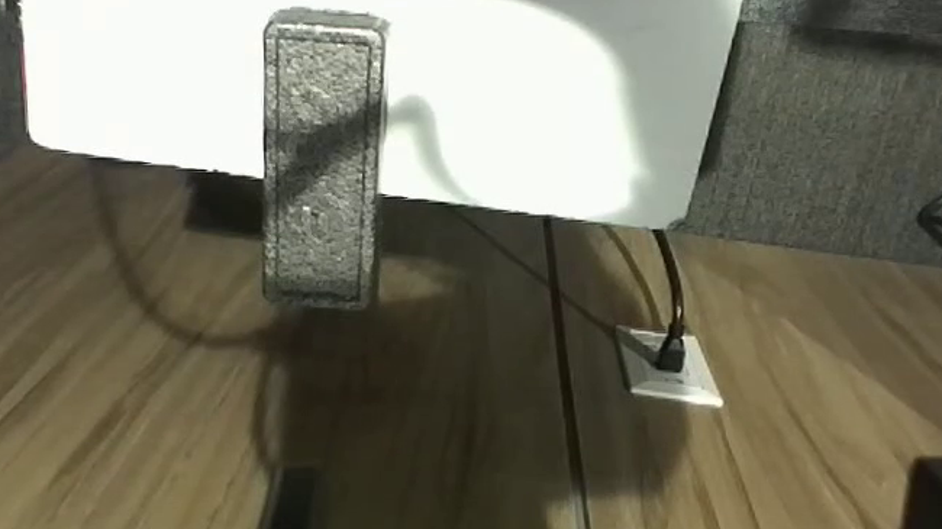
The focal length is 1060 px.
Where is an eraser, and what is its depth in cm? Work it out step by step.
Pixel: (325, 167)
Opposite edges: (318, 307), (325, 11)
Size in pixels = √((325 − 318)² + (307 − 11)²) = 296 px
Physical size ≈ 12.2 cm
Depth = focal length × physical size / size in pixels = 1060 × 12.2 / 296 = 43.7 cm
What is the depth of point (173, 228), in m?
1.187
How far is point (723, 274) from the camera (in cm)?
121.9
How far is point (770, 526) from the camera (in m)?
0.749
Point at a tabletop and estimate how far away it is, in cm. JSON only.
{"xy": [431, 429], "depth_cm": 82.6}
